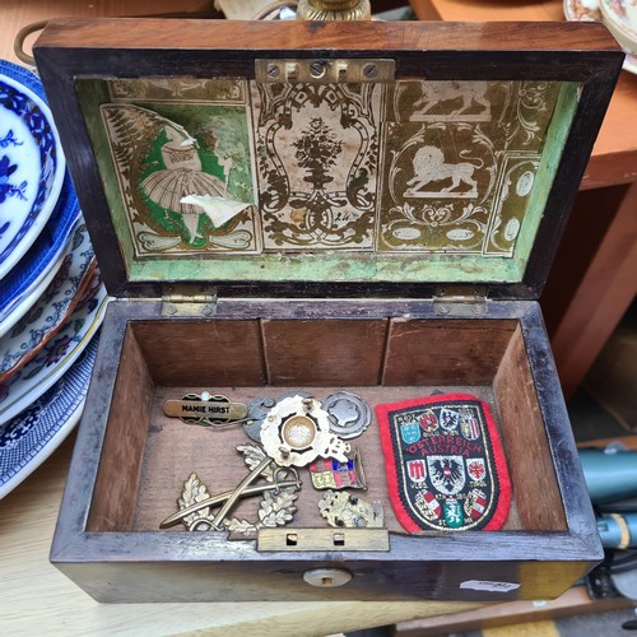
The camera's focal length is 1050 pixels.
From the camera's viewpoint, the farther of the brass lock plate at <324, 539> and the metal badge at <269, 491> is the metal badge.
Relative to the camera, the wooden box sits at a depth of 51.6 cm.
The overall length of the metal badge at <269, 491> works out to 7.2 cm.
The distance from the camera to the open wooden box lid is 48.4 cm.
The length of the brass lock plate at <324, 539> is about 5.6 cm.
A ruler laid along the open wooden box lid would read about 23.8 cm.
